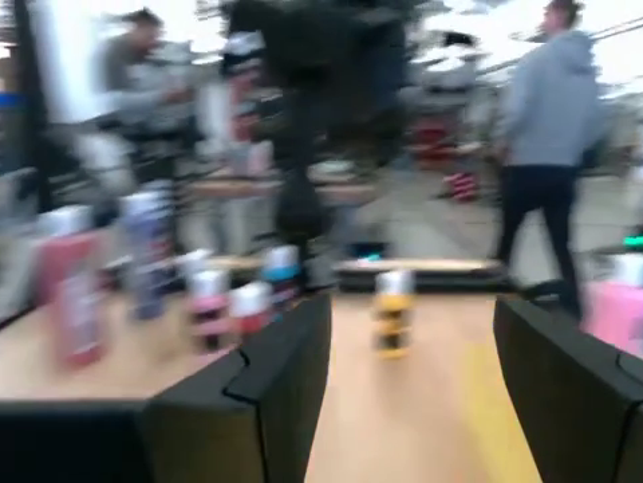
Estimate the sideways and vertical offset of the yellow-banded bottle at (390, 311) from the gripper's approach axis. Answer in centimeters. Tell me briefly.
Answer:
Shift 0.3 cm to the right and 19.5 cm down.
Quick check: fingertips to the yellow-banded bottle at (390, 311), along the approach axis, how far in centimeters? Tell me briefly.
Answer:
The yellow-banded bottle at (390, 311) is 33.6 cm ahead.
